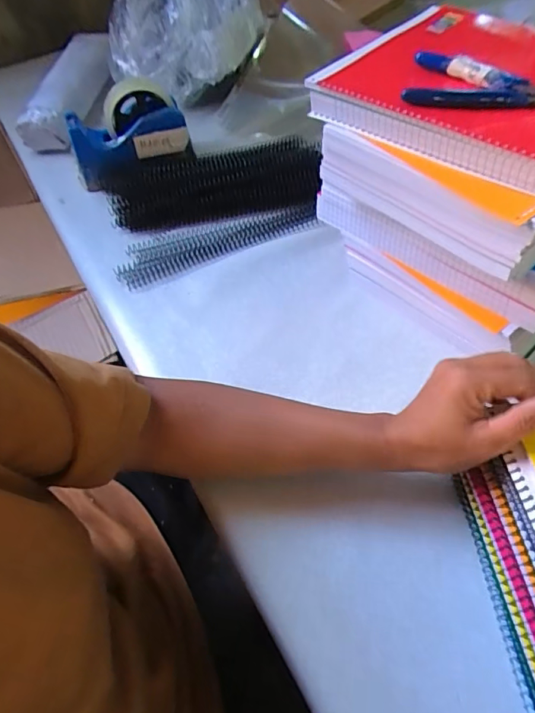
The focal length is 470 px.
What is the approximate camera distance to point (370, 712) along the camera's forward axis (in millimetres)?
312

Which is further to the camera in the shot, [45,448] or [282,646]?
[282,646]

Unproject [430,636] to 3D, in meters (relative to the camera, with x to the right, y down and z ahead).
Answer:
(0.117, 0.200, 0.339)

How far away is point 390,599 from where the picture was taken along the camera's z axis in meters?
0.35

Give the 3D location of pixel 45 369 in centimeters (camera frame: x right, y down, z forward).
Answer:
(-14.1, 0.8, 30.2)

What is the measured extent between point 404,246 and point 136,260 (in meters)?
0.31

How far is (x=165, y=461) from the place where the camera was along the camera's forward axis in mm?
370

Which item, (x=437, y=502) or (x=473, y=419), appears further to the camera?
(x=437, y=502)

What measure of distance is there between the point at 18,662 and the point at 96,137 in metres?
0.60

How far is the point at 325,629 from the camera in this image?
0.34 metres

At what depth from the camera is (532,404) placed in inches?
11.84

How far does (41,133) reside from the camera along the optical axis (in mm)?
695

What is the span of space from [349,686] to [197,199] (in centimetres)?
53.0

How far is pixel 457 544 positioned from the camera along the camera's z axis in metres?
0.37

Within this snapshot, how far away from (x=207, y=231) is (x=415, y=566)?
0.43 meters

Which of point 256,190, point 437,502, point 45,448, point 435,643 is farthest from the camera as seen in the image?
point 256,190

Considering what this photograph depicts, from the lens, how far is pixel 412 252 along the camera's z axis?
455 millimetres

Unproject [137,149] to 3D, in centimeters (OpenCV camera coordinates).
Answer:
(-17.5, -27.8, 63.9)

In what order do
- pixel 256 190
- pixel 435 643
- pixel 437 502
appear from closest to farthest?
pixel 435 643 → pixel 437 502 → pixel 256 190

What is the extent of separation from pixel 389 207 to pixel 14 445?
0.34m

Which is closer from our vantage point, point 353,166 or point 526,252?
point 526,252

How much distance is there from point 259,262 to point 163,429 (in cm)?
26.6

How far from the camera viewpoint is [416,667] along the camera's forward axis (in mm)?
327
